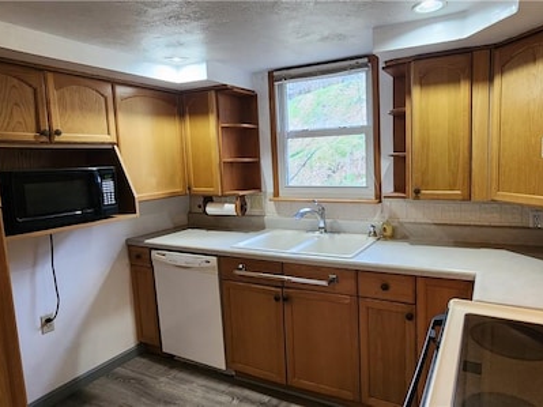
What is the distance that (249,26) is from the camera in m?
1.94

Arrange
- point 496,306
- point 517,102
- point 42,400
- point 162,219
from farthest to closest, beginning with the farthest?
1. point 162,219
2. point 42,400
3. point 517,102
4. point 496,306

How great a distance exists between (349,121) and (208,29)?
114 cm

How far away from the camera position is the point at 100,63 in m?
2.30

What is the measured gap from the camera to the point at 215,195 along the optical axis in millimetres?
2994

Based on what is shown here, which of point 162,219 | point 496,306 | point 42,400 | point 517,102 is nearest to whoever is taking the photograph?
point 496,306

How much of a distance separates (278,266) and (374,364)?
2.47 ft

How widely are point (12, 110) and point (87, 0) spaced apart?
31.0 inches

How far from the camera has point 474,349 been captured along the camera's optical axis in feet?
3.47

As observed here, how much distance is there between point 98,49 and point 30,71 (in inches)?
14.0

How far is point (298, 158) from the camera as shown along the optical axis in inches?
115

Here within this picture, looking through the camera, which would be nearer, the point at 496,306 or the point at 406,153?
the point at 496,306

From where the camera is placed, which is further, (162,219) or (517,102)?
(162,219)

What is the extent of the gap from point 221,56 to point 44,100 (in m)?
1.00

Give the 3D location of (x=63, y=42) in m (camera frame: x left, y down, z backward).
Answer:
(1.06, -0.83, -2.13)

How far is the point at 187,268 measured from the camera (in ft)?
8.56

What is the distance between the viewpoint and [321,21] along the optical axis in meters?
1.86

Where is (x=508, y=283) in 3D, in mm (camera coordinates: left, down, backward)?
(-999, 339, -1519)

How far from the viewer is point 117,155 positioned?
2.56m

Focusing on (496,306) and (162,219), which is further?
(162,219)

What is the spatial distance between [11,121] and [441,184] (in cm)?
225

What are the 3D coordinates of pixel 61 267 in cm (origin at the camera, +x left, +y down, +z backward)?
(130, 40, -260)

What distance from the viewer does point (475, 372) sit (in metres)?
0.94
